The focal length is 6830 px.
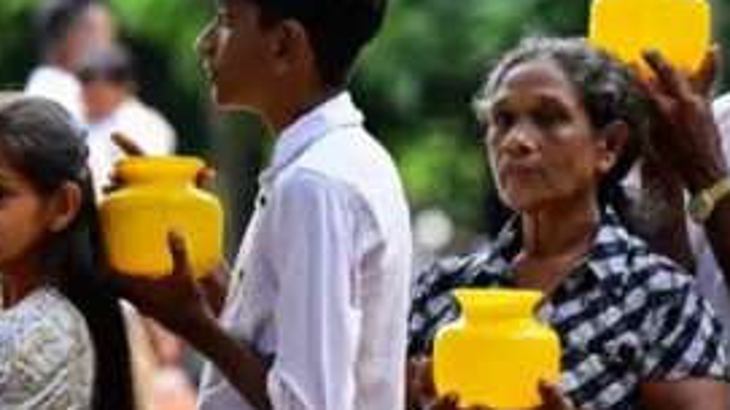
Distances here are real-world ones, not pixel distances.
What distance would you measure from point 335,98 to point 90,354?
551 millimetres

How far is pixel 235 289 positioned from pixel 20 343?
356 mm

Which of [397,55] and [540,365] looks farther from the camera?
[397,55]

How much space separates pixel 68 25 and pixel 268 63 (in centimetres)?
1017

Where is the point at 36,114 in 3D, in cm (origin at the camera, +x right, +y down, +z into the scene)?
(-51, -14, 1068)

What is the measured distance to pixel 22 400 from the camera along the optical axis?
1044 centimetres

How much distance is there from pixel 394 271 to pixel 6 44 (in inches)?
968

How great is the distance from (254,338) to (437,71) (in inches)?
854

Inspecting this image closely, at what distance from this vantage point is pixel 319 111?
10531 mm

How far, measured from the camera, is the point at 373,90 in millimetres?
33186

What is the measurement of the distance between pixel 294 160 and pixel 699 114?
64 centimetres

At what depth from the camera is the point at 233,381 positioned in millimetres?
10281

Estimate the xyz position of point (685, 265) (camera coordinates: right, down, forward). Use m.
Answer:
(0.51, 0.10, 10.94)

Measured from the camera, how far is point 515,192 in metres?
10.3

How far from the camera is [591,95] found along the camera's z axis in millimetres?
10384

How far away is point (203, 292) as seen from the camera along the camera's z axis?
10.5 metres

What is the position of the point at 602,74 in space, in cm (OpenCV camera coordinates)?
(36, -20, 1044)

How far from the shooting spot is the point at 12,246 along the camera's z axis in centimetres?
1061

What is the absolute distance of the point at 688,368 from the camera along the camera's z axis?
1021 cm

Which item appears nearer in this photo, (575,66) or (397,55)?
(575,66)
